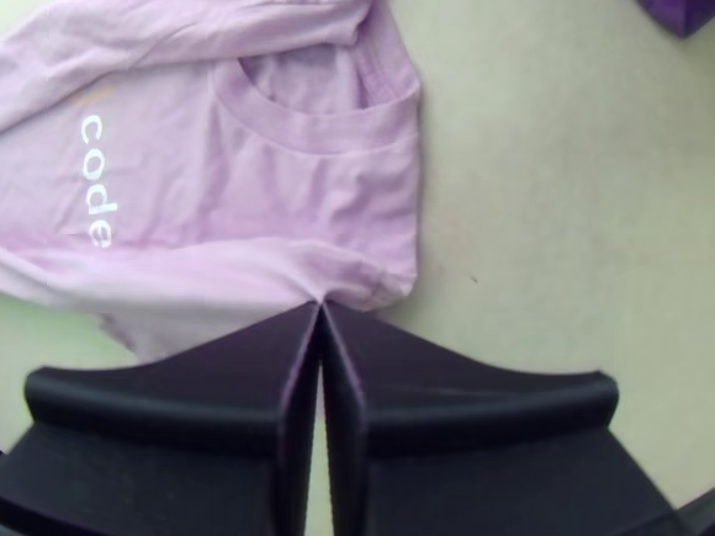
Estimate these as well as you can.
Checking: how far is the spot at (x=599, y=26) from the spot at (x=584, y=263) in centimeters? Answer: 11
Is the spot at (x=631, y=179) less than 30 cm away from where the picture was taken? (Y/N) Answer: Y
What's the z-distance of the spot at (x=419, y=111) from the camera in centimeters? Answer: 18
